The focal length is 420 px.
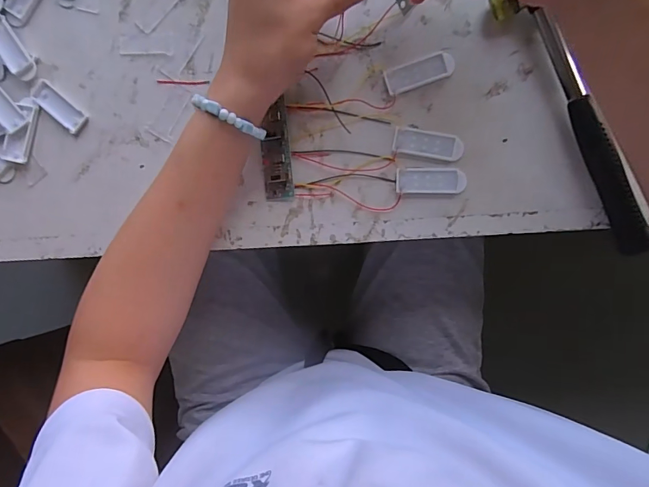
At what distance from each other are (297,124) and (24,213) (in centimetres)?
26.1

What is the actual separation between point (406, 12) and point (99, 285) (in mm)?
330

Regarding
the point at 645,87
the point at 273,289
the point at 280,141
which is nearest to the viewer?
the point at 645,87

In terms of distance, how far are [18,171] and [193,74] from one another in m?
0.182

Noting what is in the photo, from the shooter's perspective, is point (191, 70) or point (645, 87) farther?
point (191, 70)

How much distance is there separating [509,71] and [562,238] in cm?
36.8

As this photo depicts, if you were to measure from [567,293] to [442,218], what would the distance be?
1.298 feet

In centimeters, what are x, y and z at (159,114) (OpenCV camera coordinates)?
(-14.5, -11.2, 36.6)

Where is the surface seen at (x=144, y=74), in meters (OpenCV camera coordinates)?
(-0.159, -0.148, 0.367)

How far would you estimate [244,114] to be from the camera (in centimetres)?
29.4

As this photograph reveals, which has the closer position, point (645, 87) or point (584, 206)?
point (645, 87)

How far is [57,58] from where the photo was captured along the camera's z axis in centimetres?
36.8

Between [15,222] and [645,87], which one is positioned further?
[15,222]

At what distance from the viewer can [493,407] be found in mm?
328

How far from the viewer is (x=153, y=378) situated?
0.324m

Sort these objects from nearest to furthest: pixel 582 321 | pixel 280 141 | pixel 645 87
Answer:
1. pixel 645 87
2. pixel 280 141
3. pixel 582 321

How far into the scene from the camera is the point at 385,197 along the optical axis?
366 mm

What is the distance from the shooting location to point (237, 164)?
318mm

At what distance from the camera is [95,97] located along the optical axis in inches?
14.51

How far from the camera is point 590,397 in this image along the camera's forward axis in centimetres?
60.1

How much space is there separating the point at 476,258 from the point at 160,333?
376 mm

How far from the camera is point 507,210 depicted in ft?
1.205

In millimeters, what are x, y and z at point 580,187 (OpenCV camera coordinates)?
(210, -45, 367)
